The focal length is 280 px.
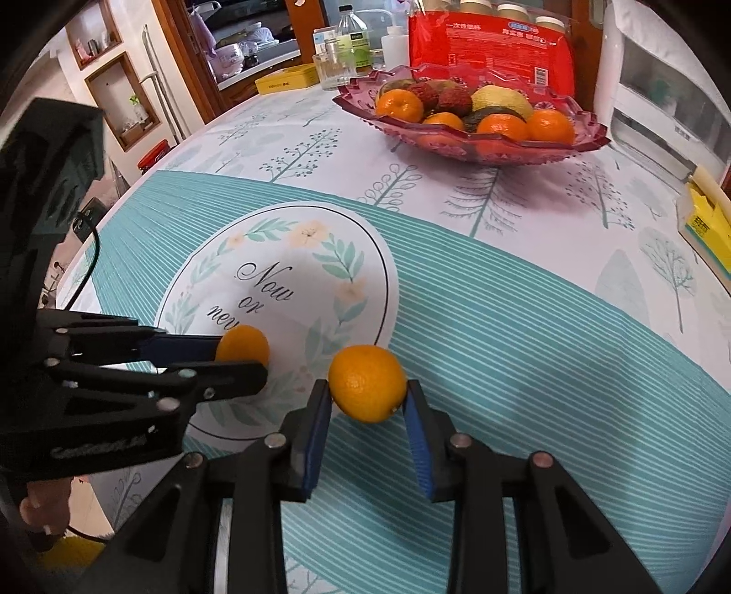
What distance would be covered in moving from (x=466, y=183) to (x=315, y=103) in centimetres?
35.7

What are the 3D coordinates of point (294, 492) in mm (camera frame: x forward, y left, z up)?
(66, 20, -51)

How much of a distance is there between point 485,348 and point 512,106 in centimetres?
24.3

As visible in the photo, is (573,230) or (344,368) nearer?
(344,368)

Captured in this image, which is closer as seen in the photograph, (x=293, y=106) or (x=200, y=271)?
(x=200, y=271)

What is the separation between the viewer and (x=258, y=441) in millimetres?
76

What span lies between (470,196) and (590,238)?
0.111m

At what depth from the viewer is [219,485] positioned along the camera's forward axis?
2.43 inches

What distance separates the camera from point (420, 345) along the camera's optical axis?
0.152 m

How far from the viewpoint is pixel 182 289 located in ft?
0.674

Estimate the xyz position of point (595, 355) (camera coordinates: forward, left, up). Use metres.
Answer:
(0.129, -0.141, -0.026)

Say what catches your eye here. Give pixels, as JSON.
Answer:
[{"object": "red glass fruit bowl", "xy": [589, 136]}, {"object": "red packet", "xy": [491, 44]}]

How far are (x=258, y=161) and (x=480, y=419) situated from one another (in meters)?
0.356

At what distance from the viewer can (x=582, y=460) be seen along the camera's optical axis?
0.337 feet

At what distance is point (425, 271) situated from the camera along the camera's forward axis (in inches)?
6.91

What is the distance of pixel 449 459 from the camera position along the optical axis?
7.3 centimetres

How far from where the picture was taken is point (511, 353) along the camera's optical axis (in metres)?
0.141

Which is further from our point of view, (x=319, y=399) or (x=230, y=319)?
(x=230, y=319)
